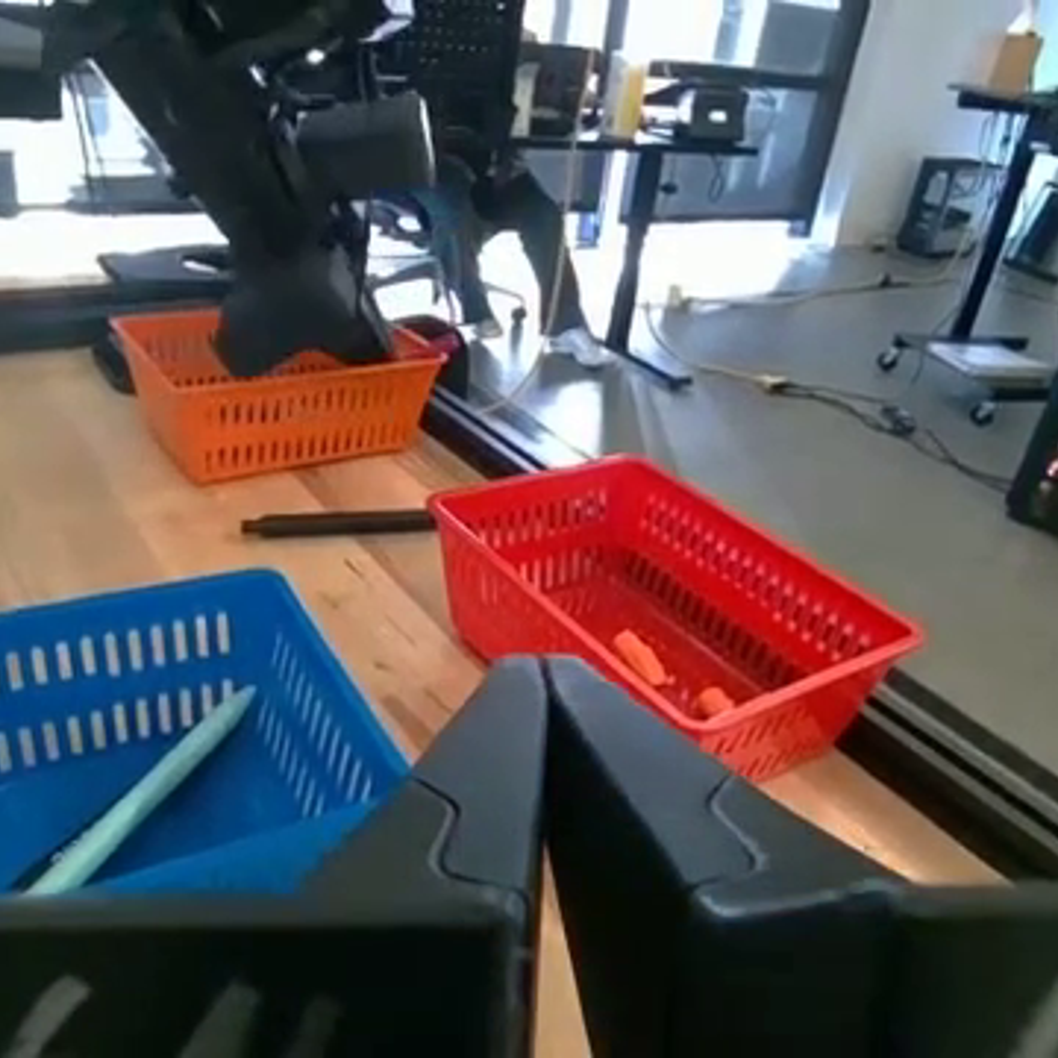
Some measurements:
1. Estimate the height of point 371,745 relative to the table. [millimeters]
approximately 53 mm
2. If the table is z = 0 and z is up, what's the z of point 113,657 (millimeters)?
approximately 38 mm
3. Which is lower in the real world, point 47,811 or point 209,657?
point 47,811
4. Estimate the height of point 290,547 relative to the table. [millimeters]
approximately 0 mm
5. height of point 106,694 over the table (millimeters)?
approximately 27 mm
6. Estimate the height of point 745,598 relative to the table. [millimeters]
approximately 26 mm
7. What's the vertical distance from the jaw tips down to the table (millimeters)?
approximately 158 mm
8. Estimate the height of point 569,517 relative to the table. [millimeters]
approximately 32 mm
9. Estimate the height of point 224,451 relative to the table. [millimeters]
approximately 16 mm
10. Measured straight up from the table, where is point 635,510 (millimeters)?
approximately 35 mm
